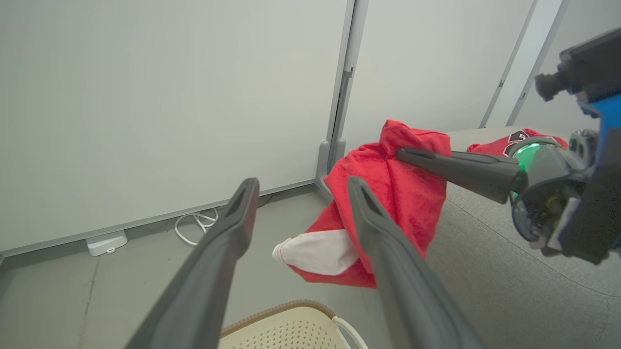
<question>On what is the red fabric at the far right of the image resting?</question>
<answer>It is resting on a grey surface.</answer>
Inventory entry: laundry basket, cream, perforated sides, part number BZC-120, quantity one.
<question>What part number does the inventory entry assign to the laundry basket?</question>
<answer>The inventory entry assigns the part number BZC-120.</answer>
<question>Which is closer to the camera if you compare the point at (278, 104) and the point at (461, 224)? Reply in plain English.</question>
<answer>The point at (461, 224) is closer to the camera.</answer>
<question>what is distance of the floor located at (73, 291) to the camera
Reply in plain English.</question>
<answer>It's 54.2 centimeters away.</answer>
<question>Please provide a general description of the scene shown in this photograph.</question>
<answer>A robotic gripper is holding up a piece of red and white fabric in a room with a grey floor and pale panels behind it. More red fabric lies on a grey surface at the right, and part of a cream-coloured basket is visible at the bottom. The dark fingers of another gripper extend into the foreground.</answer>
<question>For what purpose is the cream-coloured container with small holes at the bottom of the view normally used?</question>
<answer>It is normally used for holding or carrying items such as laundry.</answer>
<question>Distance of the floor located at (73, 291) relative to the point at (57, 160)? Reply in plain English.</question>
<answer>Approximately 32.3 centimeters.</answer>
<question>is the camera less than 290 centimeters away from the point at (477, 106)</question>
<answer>Yes</answer>
